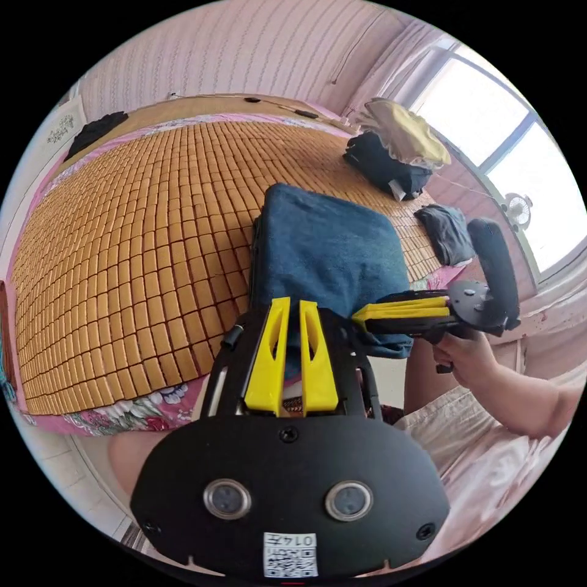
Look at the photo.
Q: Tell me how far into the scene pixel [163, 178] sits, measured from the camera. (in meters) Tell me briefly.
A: The z-distance from the camera to pixel [163, 178] is 0.261m.
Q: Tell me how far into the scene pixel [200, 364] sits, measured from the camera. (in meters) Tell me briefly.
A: The z-distance from the camera to pixel [200, 364] is 0.188m.
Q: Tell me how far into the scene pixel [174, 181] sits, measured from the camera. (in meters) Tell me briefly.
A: The z-distance from the camera to pixel [174, 181] is 0.268m.
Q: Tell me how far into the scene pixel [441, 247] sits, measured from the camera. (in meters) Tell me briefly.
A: The z-distance from the camera to pixel [441, 247] is 0.454m.
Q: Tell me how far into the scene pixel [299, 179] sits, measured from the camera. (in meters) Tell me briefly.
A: The z-distance from the camera to pixel [299, 179] is 0.381m.
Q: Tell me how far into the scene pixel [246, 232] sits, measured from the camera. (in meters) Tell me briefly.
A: The z-distance from the camera to pixel [246, 232] is 0.276m.
